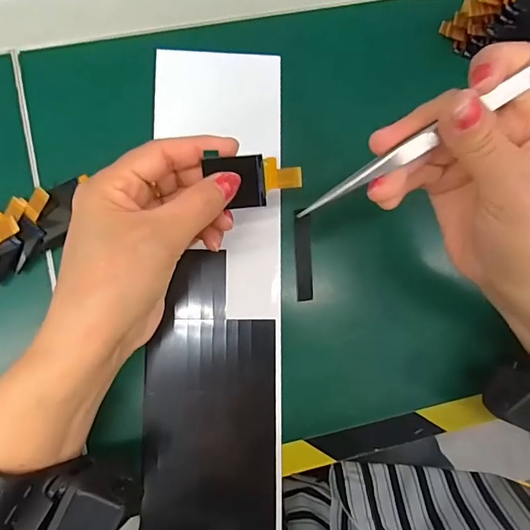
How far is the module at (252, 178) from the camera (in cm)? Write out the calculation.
Edges: (202, 174), (301, 170)
Actual size ≈ 5.3 cm
Size in the image = √((301 - 202)² + (174 - 170)²) = 99 px
Focal length ≈ 440 px
Distance from the camera = focal length · actual size / size in the image = 440 · 5.3 / 99 = 23.6 cm
